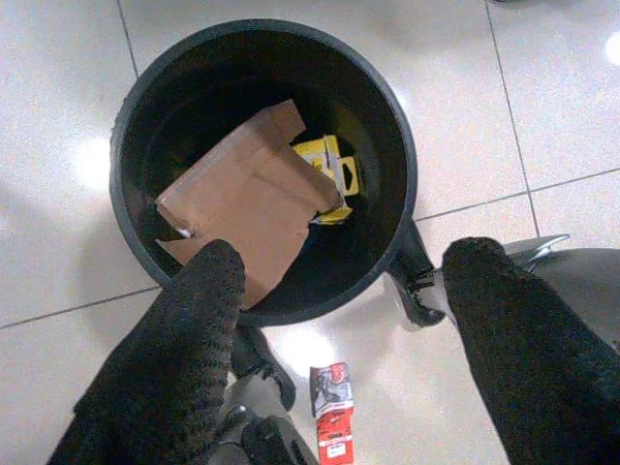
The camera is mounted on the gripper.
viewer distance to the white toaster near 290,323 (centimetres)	not found
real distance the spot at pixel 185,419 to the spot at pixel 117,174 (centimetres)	28.8
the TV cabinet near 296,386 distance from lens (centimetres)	not in view
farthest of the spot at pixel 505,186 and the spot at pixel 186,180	spot at pixel 505,186
